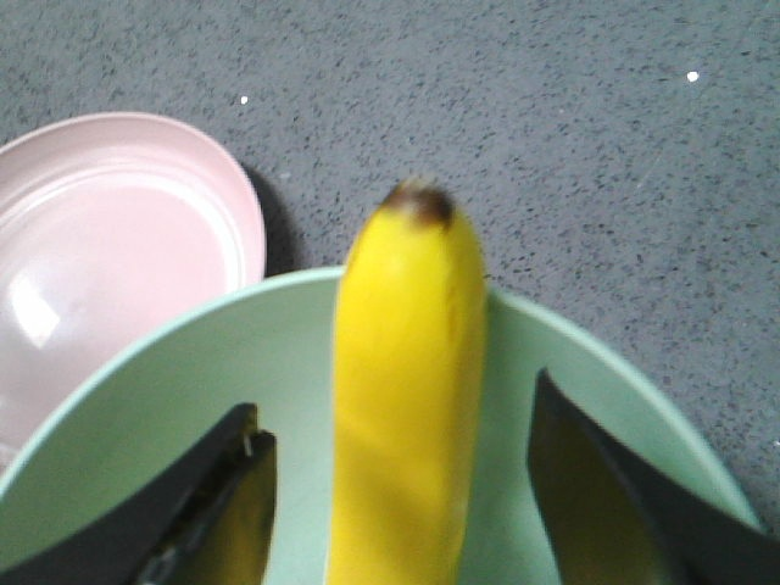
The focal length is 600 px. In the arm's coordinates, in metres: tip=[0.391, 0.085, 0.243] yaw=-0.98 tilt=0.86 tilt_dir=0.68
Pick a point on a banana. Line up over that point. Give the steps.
Banana: at (408, 367)
Going straight down, the gripper lands at: (419, 480)
Offset right in the image ≈ 0.001 m
Offset up in the image ≈ 0.021 m
Image right, in the arm's axes = (cos(yaw), sin(yaw)) = (cos(-0.98), sin(-0.98)) = (0.557, -0.830)
Image up, in the arm's axes = (-sin(yaw), cos(yaw)) = (0.830, 0.557)
Move = offset right × image right + offset up × image up = 0.001 × (0.557, -0.830) + 0.021 × (0.830, 0.557) = (0.018, 0.011) m
Goal = tip + move = (0.391, 0.085) + (0.018, 0.011) = (0.409, 0.096) m
Length of the move = √(0.018² + 0.011²) = 0.021 m
Lined up before the move (within 0.02 m)? 0.021 ≥ 0.02, so no
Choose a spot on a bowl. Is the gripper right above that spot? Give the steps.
Bowl: at (148, 404)
Going straight down, the gripper lands at: (419, 480)
Offset right in the image ≈ -0.083 m
Offset up in the image ≈ 0.028 m
Image right, in the arm's axes = (cos(yaw), sin(yaw)) = (cos(-0.98), sin(-0.98)) = (0.557, -0.830)
Image up, in the arm's axes = (-sin(yaw), cos(yaw)) = (0.830, 0.557)
Move = offset right × image right + offset up × image up = -0.083 × (0.557, -0.830) + 0.028 × (0.830, 0.557) = (-0.023, 0.084) m
Goal = tip + move = (0.391, 0.085) + (-0.023, 0.084) = (0.368, 0.169) m
Length of the move = √((-0.023)² + 0.084²) = 0.087 m
Lined up (within 0.02 m)? 0.087 ≥ 0.02, so no
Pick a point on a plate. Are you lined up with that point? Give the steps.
Plate: at (111, 233)
Going straight down, the gripper lands at: (419, 480)
Offset right in the image ≈ -0.160 m
Offset up in the image ≈ 0.144 m
Image right, in the arm's axes = (cos(yaw), sin(yaw)) = (cos(-0.98), sin(-0.98)) = (0.557, -0.830)
Image up, in the arm's axes = (-sin(yaw), cos(yaw)) = (0.830, 0.557)
Move = offset right × image right + offset up × image up = -0.160 × (0.557, -0.830) + 0.144 × (0.830, 0.557) = (0.030, 0.213) m
Goal = tip + move = (0.391, 0.085) + (0.030, 0.213) = (0.421, 0.298) m
Length of the move = √(0.030² + 0.213²) = 0.215 m
Lined up (within 0.02 m)? 0.215 ≥ 0.02, so no
